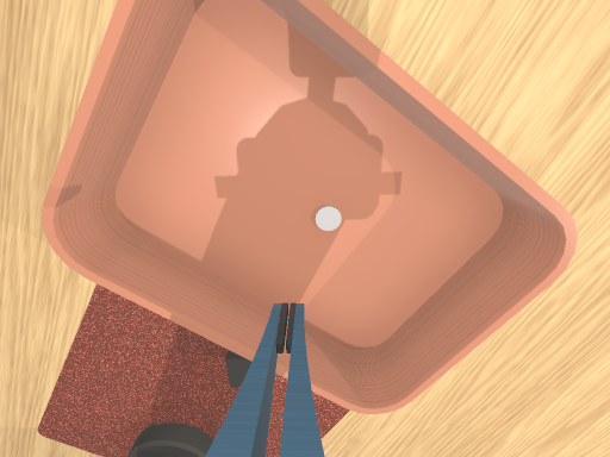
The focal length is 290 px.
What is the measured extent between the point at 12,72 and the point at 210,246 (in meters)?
0.159

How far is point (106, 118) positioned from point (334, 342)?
0.734ft

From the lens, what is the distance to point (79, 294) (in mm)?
241

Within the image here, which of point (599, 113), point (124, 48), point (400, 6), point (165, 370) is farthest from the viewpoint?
point (165, 370)

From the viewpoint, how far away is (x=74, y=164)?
146 millimetres

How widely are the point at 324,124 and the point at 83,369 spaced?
0.305 meters

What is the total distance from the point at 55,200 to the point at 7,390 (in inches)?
10.62

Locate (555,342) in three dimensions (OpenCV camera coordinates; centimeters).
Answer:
(22.0, 10.0, 25.8)

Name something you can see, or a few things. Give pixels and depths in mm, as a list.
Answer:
- coin (328, 218): 209 mm
- bin (249, 173): 199 mm

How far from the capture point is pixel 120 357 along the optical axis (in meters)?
0.267

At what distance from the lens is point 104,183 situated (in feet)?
0.609

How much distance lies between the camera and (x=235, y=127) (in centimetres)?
18.8

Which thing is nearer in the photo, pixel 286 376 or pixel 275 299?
pixel 286 376

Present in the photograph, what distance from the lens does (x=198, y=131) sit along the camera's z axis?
0.620 feet

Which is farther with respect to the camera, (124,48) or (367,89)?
(367,89)

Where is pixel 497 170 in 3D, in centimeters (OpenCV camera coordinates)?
(9.7, -2.9, 14.9)

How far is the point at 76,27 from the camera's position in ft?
0.561

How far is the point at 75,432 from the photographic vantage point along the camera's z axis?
1.005 feet
